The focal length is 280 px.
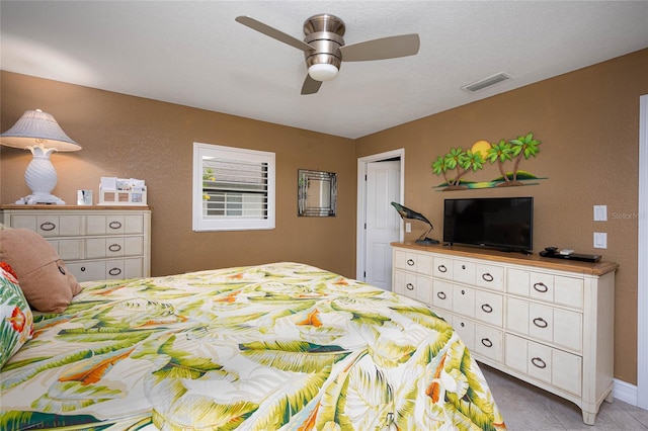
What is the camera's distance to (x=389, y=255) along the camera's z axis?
439 centimetres

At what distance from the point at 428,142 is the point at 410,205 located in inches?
33.2

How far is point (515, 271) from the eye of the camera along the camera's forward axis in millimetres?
2232

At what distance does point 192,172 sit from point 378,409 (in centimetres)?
313

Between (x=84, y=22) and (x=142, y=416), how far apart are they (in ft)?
7.81

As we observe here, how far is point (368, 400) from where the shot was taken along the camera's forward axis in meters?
1.02

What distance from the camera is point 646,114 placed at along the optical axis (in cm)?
202

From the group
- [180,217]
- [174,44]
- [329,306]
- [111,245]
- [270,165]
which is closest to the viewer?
[329,306]

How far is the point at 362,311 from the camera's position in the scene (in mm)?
1352

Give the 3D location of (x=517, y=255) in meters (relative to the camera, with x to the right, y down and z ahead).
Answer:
(1.62, 0.33, 2.37)

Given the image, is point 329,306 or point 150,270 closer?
point 329,306

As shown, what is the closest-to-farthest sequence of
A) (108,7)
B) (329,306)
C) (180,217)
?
(329,306) → (108,7) → (180,217)

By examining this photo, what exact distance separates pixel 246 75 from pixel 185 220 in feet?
5.80

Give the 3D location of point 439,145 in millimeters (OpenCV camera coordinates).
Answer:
(1407, -854, 3436)

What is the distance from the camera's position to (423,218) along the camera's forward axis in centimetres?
327

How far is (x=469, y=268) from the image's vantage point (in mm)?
2539

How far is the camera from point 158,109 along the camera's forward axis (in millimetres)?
3125

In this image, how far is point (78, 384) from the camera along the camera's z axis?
759 millimetres

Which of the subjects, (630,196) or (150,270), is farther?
(150,270)

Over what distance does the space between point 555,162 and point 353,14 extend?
2138 mm

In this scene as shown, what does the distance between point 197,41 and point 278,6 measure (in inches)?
28.9

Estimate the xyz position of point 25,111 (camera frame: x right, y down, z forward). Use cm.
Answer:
(-263, -92, 250)
